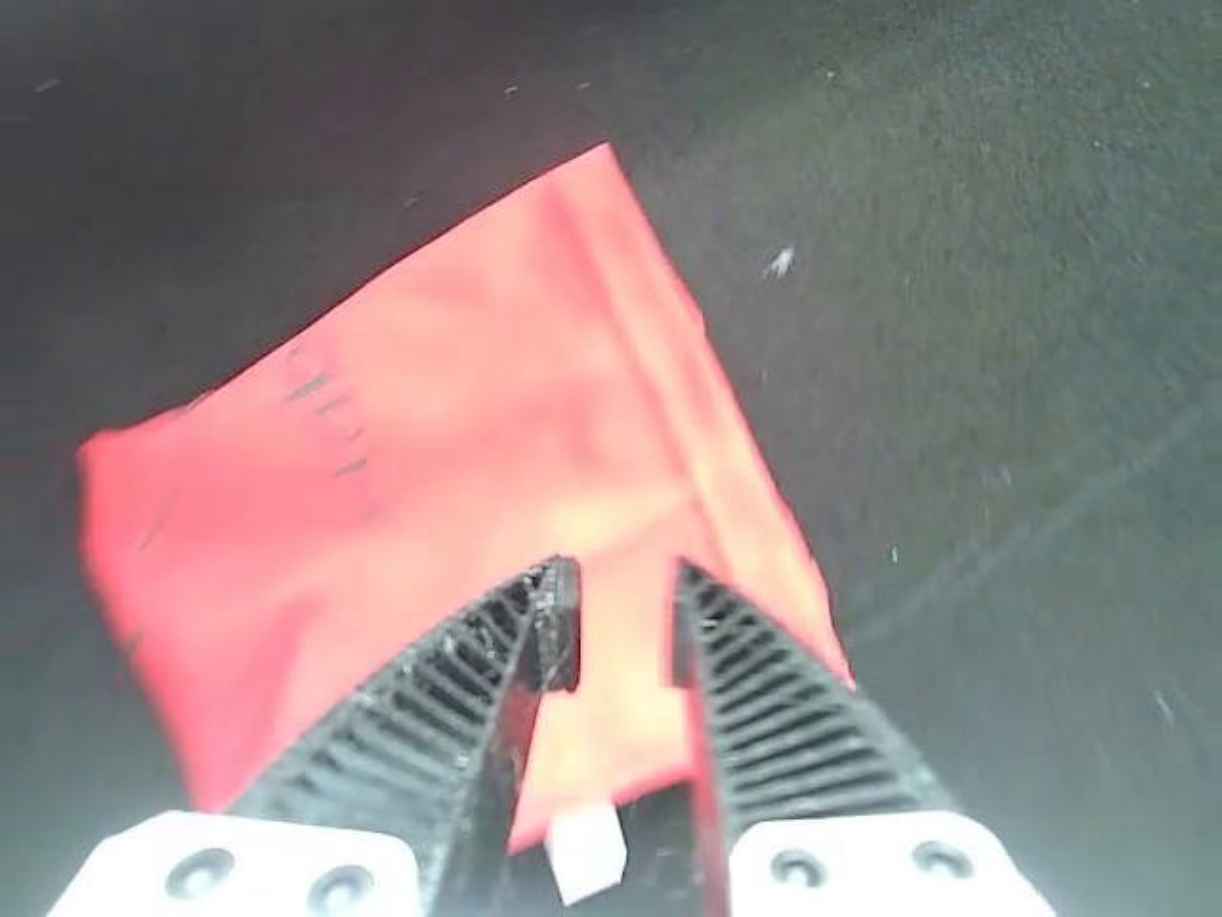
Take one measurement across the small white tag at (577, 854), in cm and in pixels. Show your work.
True size ≈ 1.8 cm
Edges: (551, 863), (624, 841)
Size in pixels = √((624 − 551)² + (863 − 841)²) = 76 px
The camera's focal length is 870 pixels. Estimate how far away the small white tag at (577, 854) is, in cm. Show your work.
Depth = focal length × true size ÷ size in pixels = 870 × 1.8 ÷ 76 = 20.6 cm
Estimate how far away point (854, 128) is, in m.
0.256
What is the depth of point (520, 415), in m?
0.218
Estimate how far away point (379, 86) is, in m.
0.258
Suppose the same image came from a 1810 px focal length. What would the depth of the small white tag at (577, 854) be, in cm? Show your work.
Depth = focal length × true size ÷ size in pixels = 1810 × 1.8 ÷ 76 = 42.9 cm
